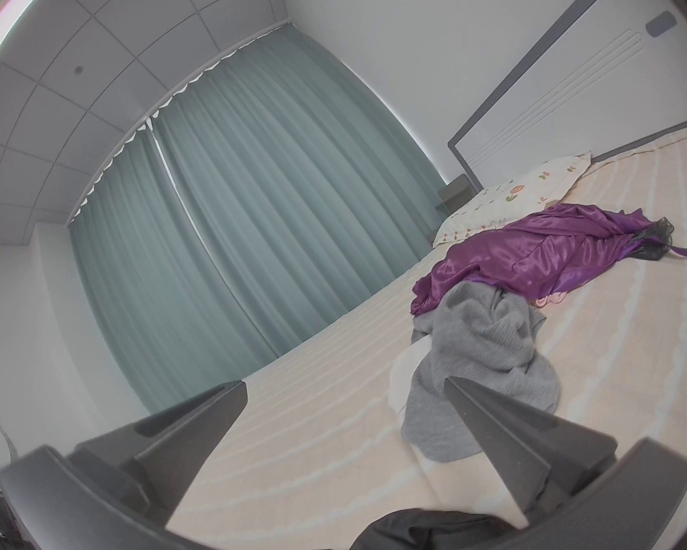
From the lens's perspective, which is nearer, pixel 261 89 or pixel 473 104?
pixel 473 104

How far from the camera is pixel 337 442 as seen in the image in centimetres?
27.4

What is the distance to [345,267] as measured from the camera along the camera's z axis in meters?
1.43

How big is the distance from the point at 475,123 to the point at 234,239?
1599 millimetres

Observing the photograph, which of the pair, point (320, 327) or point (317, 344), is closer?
point (317, 344)

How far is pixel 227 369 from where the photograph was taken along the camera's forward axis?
1.44 metres

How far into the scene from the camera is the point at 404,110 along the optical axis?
124.0cm

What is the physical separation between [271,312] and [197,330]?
25.37 inches

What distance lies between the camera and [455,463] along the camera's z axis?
5.87 inches

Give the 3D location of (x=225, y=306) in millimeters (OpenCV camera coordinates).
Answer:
(-847, 222, 1424)

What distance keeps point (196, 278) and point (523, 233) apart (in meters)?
1.78

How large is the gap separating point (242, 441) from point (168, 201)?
70.84 inches

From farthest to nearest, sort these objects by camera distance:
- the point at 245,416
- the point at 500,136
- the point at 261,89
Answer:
1. the point at 261,89
2. the point at 500,136
3. the point at 245,416

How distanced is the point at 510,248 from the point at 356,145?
4.728 feet

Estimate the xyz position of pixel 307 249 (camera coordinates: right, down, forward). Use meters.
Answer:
(-0.236, -0.170, 1.424)

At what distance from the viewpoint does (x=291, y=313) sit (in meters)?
1.44

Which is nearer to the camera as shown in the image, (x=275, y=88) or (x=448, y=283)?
(x=448, y=283)

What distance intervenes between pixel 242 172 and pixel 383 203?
103.2cm

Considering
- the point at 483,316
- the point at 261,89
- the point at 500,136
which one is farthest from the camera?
the point at 261,89

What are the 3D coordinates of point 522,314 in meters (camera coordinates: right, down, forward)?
(0.213, 0.047, 0.211)

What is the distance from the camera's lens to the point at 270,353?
1442 mm

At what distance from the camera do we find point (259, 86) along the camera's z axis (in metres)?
1.35

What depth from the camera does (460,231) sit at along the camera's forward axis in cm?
86.8
